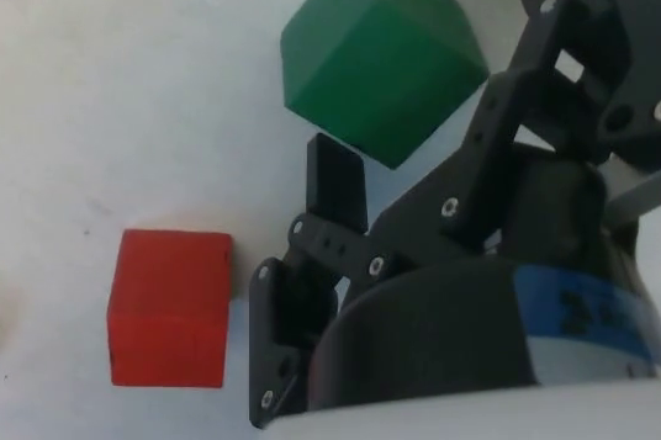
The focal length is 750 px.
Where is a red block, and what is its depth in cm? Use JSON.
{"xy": [170, 285], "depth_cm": 31.8}
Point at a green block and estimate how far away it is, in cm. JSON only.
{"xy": [382, 58], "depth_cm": 23.3}
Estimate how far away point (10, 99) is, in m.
0.292
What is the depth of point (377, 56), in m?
0.232
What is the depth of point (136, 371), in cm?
32.4
